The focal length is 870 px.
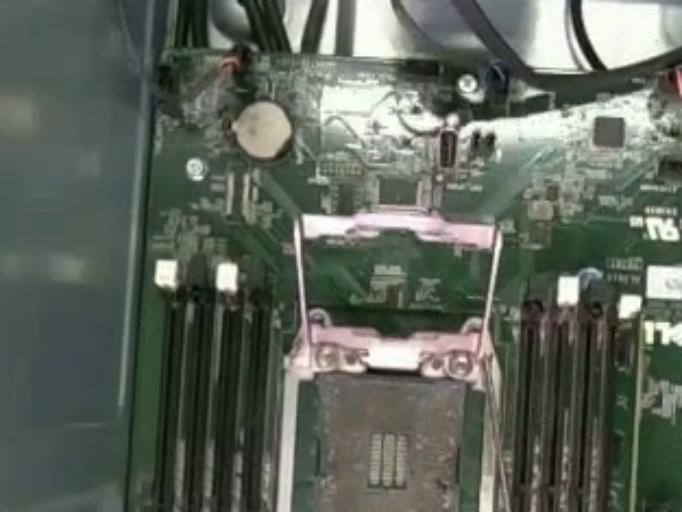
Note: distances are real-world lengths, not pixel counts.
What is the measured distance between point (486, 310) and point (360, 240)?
0.168 feet

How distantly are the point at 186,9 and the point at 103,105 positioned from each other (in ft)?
0.255

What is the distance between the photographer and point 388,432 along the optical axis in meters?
0.297

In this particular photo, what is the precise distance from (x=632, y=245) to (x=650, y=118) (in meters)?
0.046

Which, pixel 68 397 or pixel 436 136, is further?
pixel 436 136

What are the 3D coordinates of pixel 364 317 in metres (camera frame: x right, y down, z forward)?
(0.009, 0.022, 0.307)

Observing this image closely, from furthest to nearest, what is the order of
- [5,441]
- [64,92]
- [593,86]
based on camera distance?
[593,86], [64,92], [5,441]

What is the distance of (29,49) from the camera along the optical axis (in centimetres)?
22.1

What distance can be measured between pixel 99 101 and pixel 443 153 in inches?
4.60

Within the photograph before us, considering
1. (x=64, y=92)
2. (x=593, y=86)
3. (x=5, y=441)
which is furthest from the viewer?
(x=593, y=86)

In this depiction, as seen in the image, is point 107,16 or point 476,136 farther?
point 476,136

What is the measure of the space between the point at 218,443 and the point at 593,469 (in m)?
0.132

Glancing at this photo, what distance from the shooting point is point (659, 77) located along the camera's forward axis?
31.2 cm

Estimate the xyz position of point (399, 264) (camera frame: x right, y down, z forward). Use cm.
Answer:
(2.1, 0.4, 30.9)

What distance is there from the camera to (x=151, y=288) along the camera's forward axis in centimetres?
31.2

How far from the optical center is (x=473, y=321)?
0.991ft

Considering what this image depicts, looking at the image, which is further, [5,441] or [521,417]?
[521,417]

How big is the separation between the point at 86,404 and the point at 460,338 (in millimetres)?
126

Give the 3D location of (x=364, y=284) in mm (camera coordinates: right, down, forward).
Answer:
(9, 10, 309)

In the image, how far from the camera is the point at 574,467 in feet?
0.956

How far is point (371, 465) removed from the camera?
0.972 feet

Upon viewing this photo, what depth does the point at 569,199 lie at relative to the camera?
308 mm

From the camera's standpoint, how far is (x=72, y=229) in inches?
10.07
